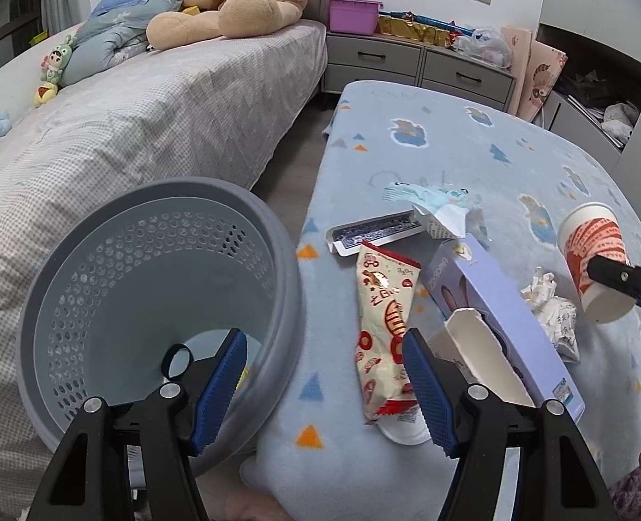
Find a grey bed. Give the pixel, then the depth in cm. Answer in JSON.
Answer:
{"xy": [137, 106], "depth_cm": 32.6}

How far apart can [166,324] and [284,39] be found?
88.4 cm

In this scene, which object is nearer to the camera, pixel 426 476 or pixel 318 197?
pixel 426 476

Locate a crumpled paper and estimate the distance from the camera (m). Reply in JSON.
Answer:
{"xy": [551, 307], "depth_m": 0.149}

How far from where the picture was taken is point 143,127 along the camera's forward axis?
334 mm

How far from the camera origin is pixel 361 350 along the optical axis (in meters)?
0.161

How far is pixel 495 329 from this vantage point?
14.0 cm

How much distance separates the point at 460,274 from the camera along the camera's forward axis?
16.1 cm

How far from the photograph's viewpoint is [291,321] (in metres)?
0.158

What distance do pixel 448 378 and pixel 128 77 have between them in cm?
77.4

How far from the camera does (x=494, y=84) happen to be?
0.977 m

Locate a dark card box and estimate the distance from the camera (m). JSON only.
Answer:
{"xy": [371, 233], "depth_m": 0.215}

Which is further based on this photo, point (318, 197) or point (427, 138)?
point (427, 138)

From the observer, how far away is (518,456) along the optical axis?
121 millimetres

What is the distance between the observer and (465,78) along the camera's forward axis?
101.0cm

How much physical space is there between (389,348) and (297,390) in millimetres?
60

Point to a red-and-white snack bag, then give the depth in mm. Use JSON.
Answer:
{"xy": [385, 318], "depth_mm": 150}

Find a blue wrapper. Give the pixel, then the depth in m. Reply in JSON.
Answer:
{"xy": [438, 203], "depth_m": 0.172}

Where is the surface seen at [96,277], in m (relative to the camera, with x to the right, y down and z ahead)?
(-0.247, 0.016, 0.242)

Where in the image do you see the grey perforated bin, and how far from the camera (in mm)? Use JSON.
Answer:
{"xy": [106, 277], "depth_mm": 254}

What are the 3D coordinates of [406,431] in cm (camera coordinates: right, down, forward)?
(5.1, 10.1, 14.0)

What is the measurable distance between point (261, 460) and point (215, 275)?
0.228 metres

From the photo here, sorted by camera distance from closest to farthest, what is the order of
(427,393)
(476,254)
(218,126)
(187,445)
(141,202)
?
(187,445) → (427,393) → (476,254) → (141,202) → (218,126)
